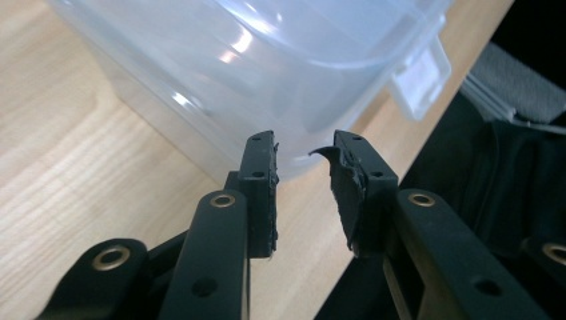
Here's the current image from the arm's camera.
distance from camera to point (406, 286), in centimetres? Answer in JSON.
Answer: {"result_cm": 7.3}
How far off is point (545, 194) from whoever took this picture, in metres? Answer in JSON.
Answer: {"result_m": 0.268}
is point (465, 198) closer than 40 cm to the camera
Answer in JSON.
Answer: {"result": true}
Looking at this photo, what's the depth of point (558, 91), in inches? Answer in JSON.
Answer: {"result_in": 52.3}
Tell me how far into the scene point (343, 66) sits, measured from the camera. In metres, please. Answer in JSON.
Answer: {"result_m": 0.303}
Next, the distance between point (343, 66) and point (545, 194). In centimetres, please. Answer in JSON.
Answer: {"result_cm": 22.6}
